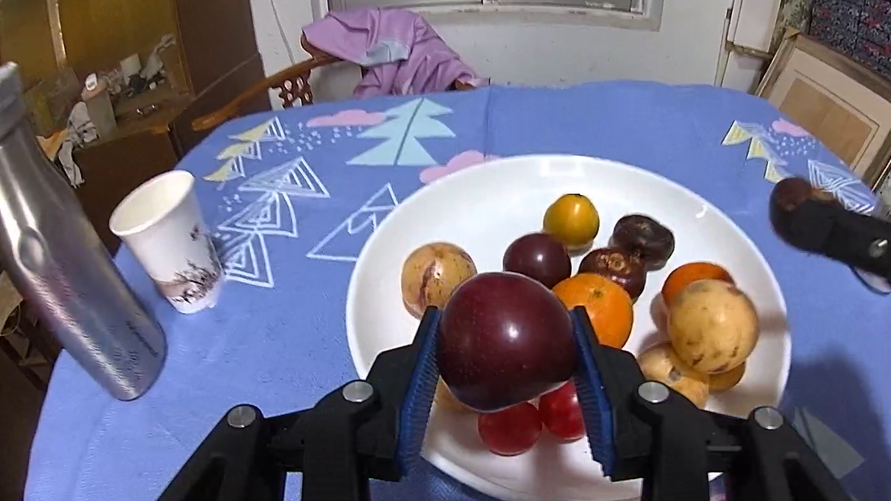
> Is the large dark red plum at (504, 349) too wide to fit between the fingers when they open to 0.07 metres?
No.
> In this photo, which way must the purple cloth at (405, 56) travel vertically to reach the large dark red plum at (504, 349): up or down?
down
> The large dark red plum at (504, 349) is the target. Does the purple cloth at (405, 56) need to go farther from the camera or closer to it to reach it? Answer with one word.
closer
